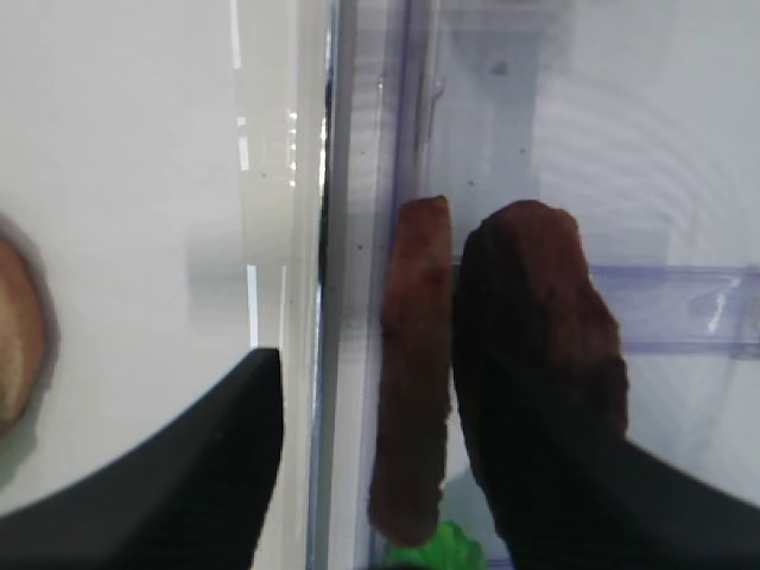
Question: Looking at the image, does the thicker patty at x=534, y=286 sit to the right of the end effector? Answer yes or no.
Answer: Yes

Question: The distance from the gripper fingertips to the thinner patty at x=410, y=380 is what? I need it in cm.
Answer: 0.6 cm

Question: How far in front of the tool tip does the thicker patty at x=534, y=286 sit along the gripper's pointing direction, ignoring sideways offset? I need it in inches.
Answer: 0.4 in

